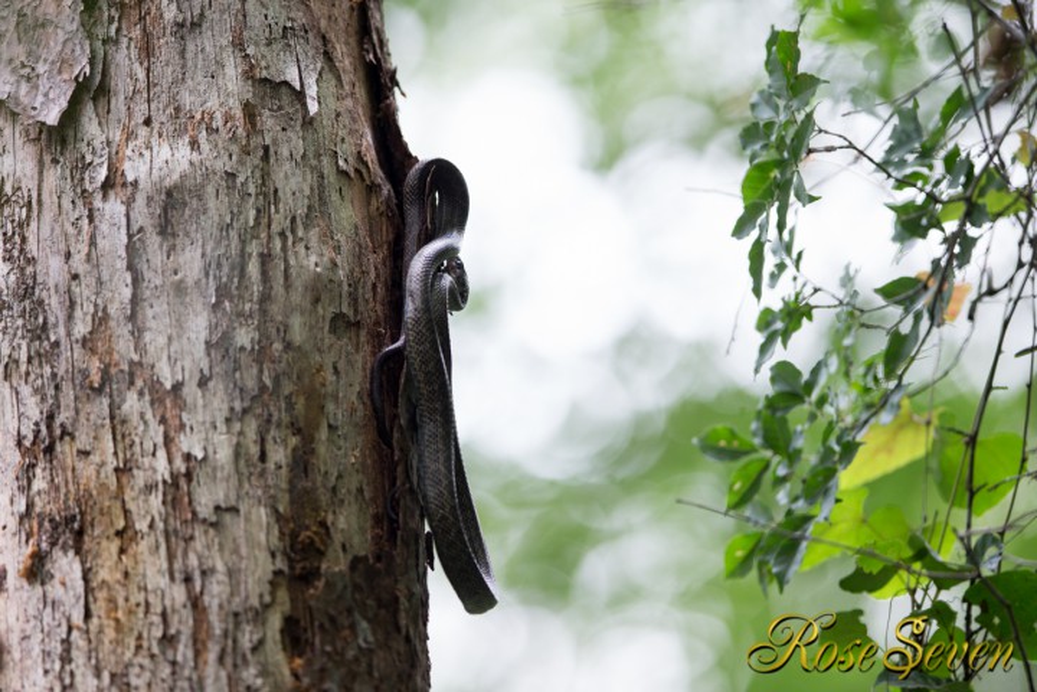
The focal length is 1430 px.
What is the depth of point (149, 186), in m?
0.949
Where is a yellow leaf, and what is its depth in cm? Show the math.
Pixel: (889, 447)
Edges: (840, 486), (926, 418)
Size in the image = sqrt((926 - 840)^2 + (486 - 418)^2) = 110 px
Actual size: about 9.0 cm
Depth = focal length * actual size / size in the image = 1430 * 9.0 / 110 = 117.0 cm
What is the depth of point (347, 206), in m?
1.005
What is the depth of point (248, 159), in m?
0.967
